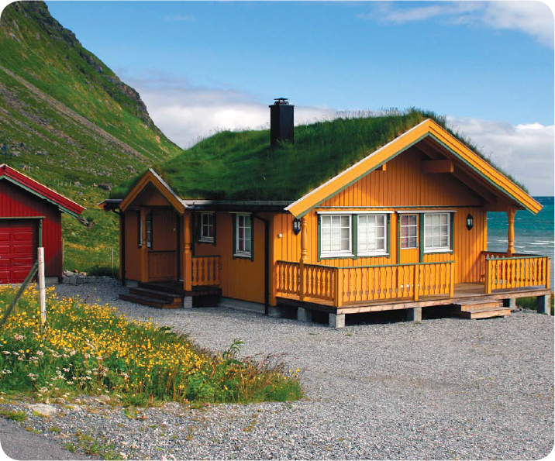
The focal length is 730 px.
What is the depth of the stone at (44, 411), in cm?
846.9
